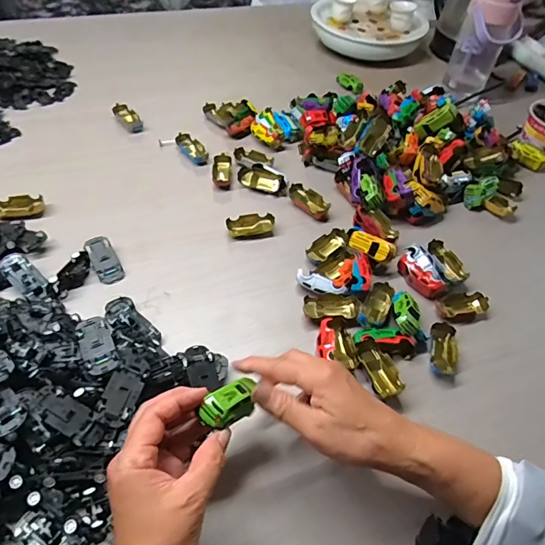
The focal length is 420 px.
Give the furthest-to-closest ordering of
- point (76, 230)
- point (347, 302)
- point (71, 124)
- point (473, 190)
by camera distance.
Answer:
point (71, 124), point (473, 190), point (76, 230), point (347, 302)

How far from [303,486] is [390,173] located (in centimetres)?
43.0

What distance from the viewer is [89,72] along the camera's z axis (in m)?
0.82

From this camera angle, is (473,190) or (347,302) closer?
(347,302)

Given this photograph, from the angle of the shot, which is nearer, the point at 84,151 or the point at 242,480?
the point at 242,480

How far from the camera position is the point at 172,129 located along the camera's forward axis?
721 millimetres

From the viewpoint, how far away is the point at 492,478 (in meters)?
0.31

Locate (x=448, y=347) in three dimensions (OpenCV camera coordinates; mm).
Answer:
(203, 86, 477)

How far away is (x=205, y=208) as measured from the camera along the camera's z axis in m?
0.61

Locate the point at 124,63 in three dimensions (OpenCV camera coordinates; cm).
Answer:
(-28.4, -40.1, 84.0)

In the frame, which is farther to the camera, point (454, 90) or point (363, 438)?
point (454, 90)

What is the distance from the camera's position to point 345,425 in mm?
303

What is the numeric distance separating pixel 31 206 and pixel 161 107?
0.29 m

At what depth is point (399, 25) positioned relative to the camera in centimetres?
90.5

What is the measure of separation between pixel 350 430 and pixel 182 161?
0.52 meters

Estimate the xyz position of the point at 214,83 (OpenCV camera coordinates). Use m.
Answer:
(-0.108, -0.350, 0.805)

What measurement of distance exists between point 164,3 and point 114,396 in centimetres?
212.8

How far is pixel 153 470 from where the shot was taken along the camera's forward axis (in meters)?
0.28

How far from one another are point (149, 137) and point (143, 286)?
1.014ft

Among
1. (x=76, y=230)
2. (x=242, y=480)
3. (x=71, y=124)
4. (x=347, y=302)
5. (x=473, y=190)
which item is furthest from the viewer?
(x=71, y=124)

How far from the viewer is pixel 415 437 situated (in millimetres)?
310

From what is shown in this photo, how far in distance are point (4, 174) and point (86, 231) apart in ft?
0.59

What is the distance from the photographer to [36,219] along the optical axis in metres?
0.57
